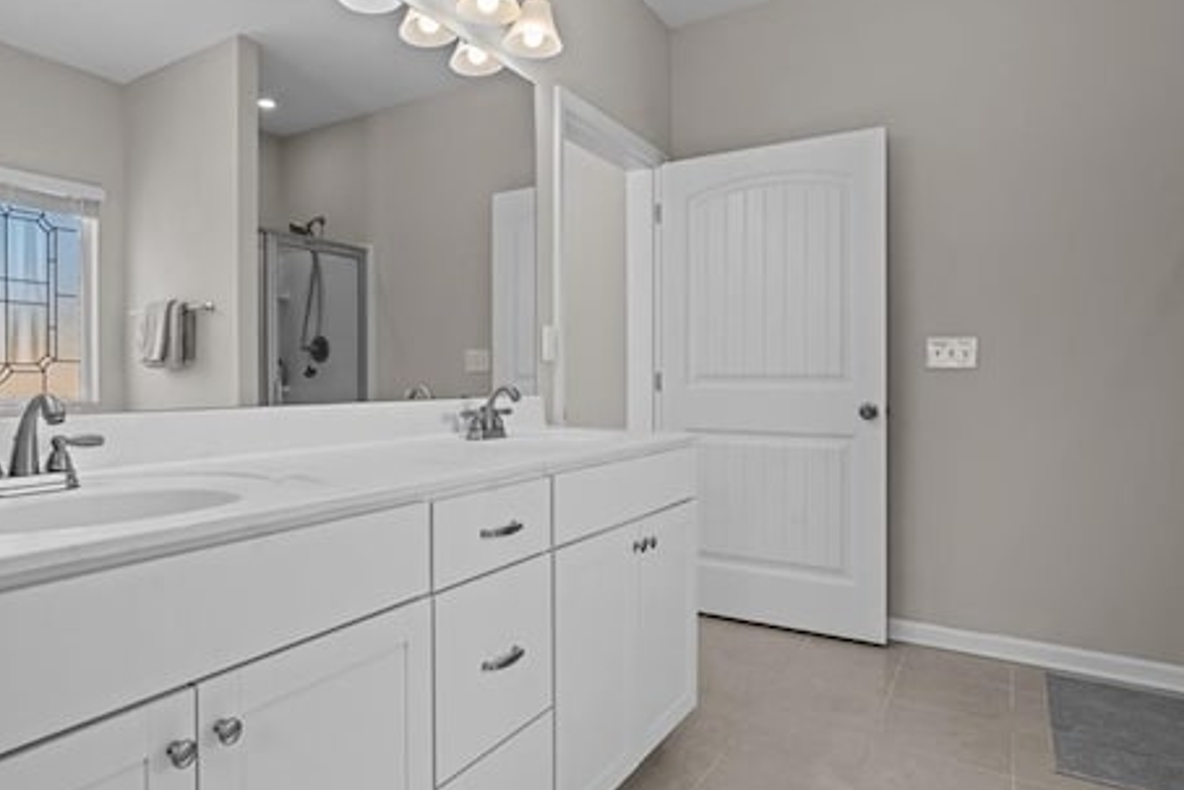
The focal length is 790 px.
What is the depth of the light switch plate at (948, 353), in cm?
288.9
